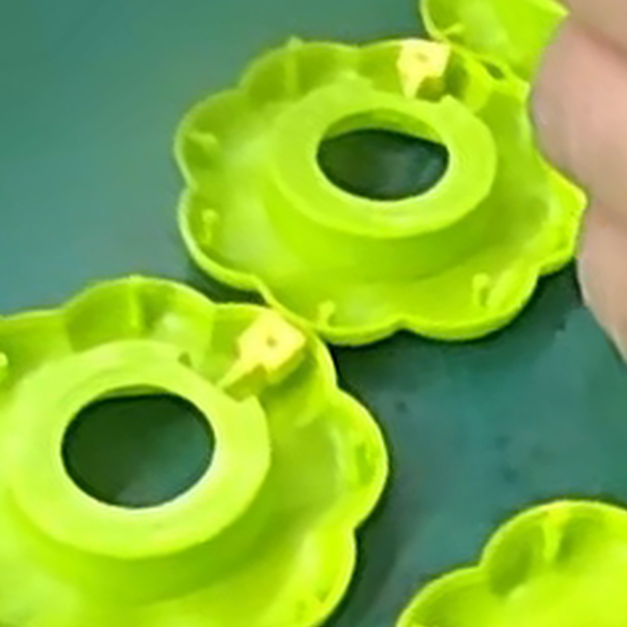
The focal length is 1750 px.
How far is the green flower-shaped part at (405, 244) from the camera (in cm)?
36.6
